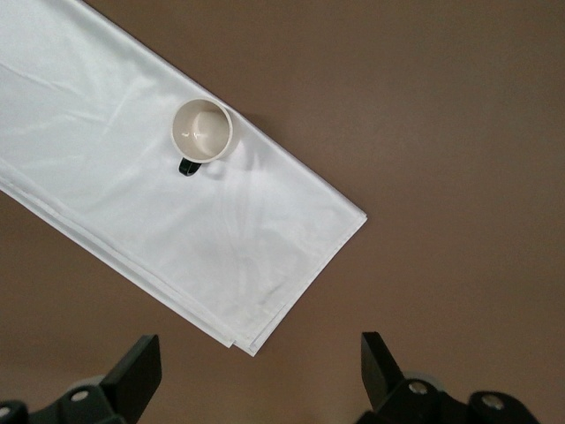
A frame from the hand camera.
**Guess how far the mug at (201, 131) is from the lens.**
~58.3 centimetres

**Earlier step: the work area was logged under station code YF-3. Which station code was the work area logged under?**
The work area was logged under station code YF-3.

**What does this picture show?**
A mug with a dark handle sits on a folded white cloth on a brown surface, with two black gripper fingers at the bottom edge.

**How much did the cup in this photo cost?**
Can't tell from the photo.

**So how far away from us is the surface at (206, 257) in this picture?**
~61.7 centimetres

